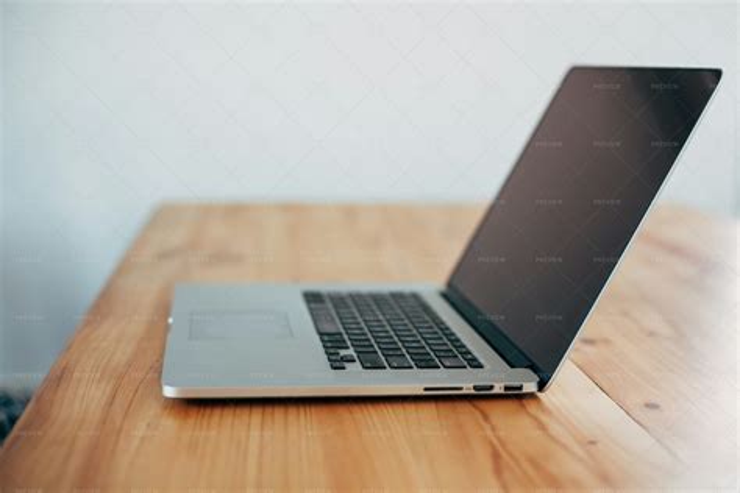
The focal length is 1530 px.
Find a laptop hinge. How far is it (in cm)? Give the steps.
Pixel: (489, 329)
Edge pixels: (445, 289), (539, 373)
Size in the image = √((539 - 445)² + (373 - 289)²) = 126 px
True size ≈ 9.2 cm
Distance = focal length × true size / size in the image = 1530 × 9.2 / 126 = 111.7 cm
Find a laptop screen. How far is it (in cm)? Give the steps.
Pixel: (576, 202)
Edge pixels: (489, 339), (661, 70)
Size in the image = √((661 - 489)² + (339 - 70)²) = 319 px
True size ≈ 23.1 cm
Distance = focal length × true size / size in the image = 1530 × 23.1 / 319 = 110.8 cm
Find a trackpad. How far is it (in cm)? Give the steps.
Pixel: (239, 325)
Edge pixels: (191, 325), (289, 325)
Size in the image = 289 - 191 = 98 px
True size ≈ 7.2 cm
Distance = focal length × true size / size in the image = 1530 × 7.2 / 98 = 112.4 cm
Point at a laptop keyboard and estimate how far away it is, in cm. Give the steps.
Pixel: (384, 333)
Edge pixels: (311, 314), (483, 365)
Size in the image = √((483 - 311)² + (365 - 314)²) = 179 px
True size ≈ 12.9 cm
Distance = focal length × true size / size in the image = 1530 × 12.9 / 179 = 110.3 cm
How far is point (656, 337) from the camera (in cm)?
115.9
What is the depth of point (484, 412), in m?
0.98
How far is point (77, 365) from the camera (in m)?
1.06
